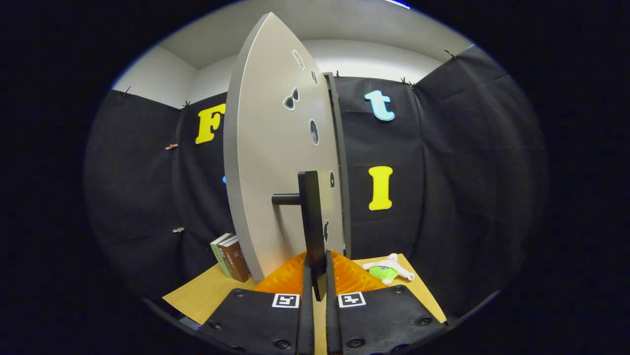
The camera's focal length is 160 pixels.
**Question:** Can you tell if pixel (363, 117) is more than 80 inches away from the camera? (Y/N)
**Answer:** N

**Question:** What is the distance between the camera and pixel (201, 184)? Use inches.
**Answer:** 31.6 inches

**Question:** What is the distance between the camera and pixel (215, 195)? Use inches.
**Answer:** 32.3 inches

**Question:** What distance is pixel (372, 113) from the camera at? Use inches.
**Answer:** 34.2 inches

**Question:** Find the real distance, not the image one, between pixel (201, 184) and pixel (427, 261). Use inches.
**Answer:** 64.9 inches

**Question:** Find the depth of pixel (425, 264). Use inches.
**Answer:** 33.7 inches

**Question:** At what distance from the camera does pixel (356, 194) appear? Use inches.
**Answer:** 35.9 inches

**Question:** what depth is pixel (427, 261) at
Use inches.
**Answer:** 33.2 inches

